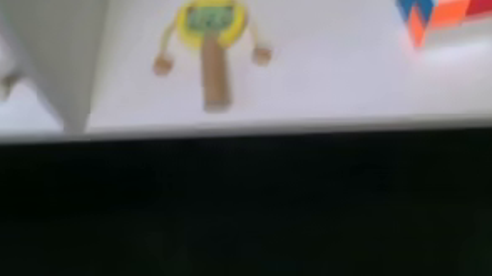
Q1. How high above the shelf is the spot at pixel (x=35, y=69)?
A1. 7.1 cm.

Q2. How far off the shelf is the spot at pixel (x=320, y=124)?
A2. 0.0 cm.

